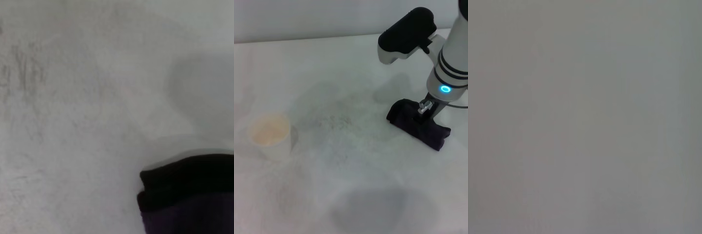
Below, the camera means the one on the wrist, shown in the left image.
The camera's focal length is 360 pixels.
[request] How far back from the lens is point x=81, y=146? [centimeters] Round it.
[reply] 21
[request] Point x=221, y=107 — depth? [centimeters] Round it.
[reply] 23
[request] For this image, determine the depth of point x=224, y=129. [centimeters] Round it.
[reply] 23
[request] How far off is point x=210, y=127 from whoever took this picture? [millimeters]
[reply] 225
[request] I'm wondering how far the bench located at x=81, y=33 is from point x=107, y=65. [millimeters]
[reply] 23
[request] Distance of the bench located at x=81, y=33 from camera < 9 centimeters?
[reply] nope
